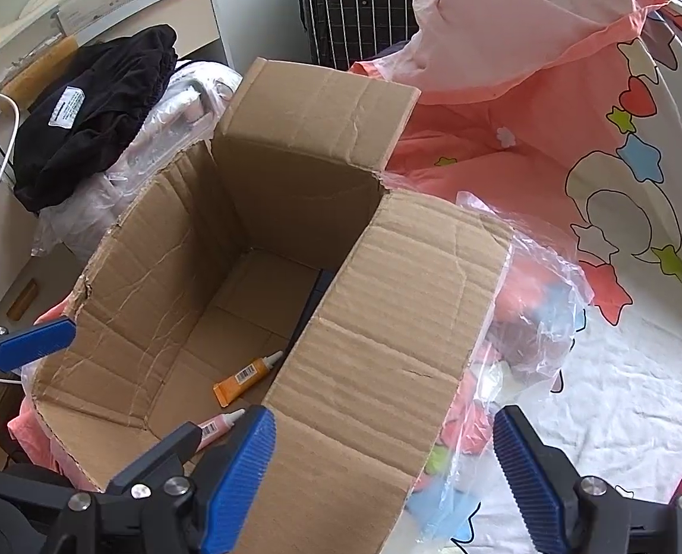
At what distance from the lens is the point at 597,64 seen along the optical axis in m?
0.28

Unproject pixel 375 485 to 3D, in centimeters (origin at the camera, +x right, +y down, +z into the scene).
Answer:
(1.3, 8.9, 13.8)

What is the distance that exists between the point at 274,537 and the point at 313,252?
0.26 meters

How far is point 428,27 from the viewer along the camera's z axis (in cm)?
35.3

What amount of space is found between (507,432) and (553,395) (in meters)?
0.25

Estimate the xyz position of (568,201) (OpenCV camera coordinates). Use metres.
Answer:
(0.292, -0.107, 0.401)

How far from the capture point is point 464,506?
24.4cm

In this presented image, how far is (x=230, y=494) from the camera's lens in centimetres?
7.8

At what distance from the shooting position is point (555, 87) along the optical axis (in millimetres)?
327

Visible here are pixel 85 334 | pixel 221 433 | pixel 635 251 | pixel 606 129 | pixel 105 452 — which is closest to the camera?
pixel 105 452

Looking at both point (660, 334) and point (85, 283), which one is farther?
point (660, 334)

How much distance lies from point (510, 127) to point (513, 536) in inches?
18.50

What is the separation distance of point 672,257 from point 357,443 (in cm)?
49.0

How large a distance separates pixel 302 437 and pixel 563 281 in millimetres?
264

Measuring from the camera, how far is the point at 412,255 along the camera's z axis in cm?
19.3

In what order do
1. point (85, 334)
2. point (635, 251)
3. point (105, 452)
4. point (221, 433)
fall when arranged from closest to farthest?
point (105, 452)
point (85, 334)
point (221, 433)
point (635, 251)

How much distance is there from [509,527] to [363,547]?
0.626 ft

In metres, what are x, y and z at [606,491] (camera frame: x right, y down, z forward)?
(0.061, 0.049, 0.057)

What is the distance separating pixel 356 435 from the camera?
0.15 meters

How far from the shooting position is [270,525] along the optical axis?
0.13 meters

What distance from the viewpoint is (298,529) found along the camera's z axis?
13.1cm

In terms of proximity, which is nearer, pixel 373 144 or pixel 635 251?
pixel 373 144

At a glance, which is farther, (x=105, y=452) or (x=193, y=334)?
(x=193, y=334)
